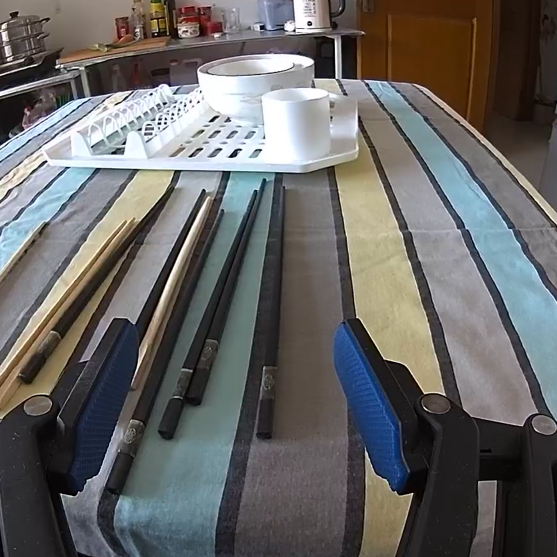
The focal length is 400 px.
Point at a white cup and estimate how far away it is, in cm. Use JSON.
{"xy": [298, 119], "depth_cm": 36.0}
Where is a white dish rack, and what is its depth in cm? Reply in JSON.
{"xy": [169, 139], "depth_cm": 47.4}
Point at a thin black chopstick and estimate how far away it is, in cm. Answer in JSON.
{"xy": [37, 359], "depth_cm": 20.1}
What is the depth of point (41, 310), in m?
0.243
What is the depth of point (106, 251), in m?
0.293
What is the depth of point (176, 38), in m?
1.583
